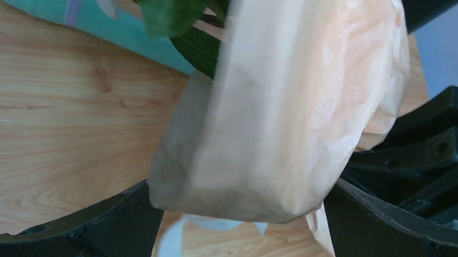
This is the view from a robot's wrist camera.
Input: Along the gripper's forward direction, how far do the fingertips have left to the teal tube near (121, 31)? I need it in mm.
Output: 177 mm along the approach axis.
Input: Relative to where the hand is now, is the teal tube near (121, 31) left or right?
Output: For the teal tube near (121, 31), it's left.
